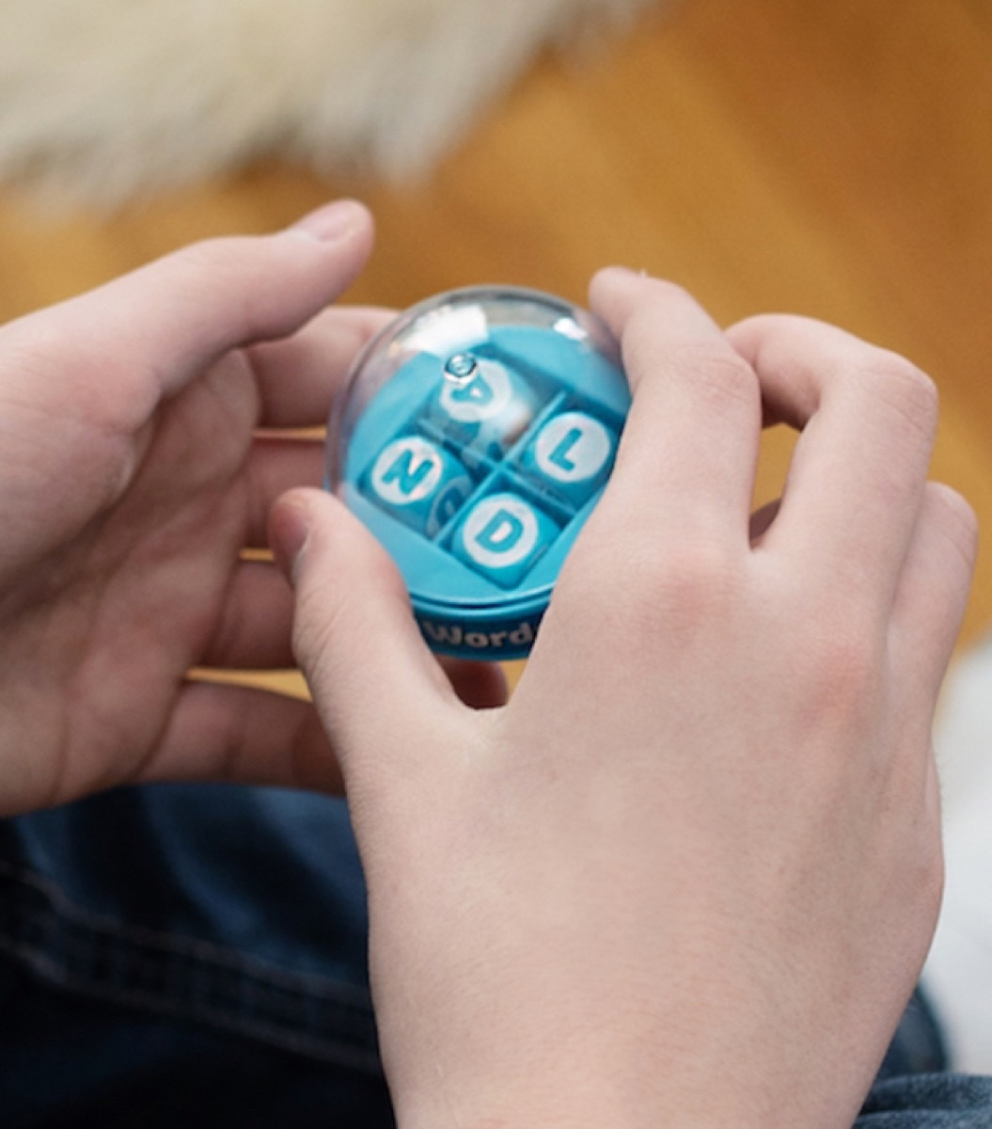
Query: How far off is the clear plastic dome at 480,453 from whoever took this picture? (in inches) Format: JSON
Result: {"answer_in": 12.9}
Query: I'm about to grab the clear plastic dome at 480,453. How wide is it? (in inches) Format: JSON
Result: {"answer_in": 2.5}
